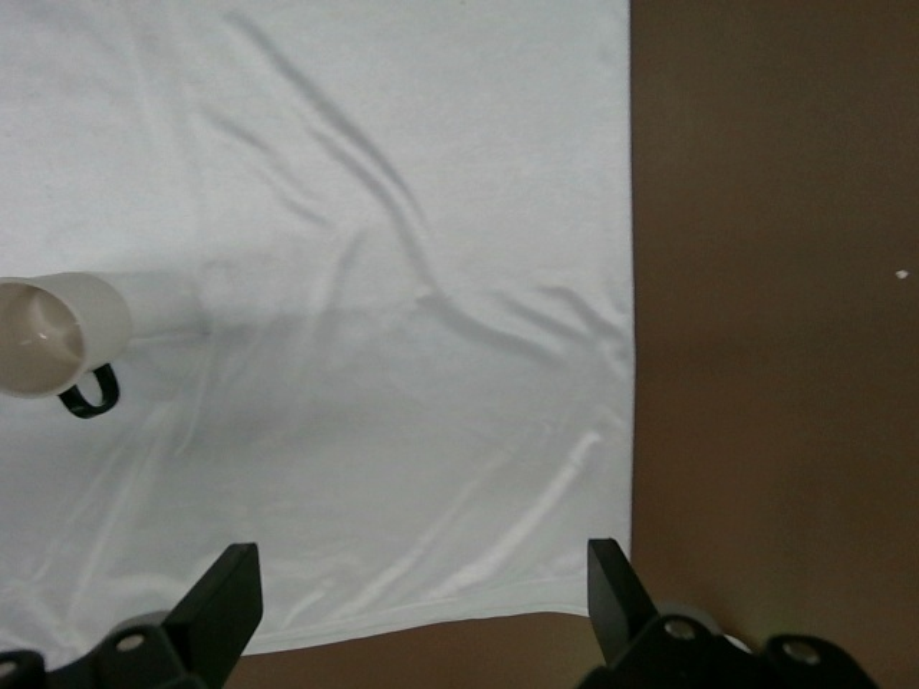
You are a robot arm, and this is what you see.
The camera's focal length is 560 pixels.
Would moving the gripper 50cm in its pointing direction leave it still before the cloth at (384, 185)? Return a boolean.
false
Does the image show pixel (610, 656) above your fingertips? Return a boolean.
False.
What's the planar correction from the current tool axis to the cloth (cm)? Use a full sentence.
The in-plane displacement between the gripper axis and the cloth amounts to 5.8cm to the left and 16.6cm up.
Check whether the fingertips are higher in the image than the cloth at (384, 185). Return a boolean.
False.
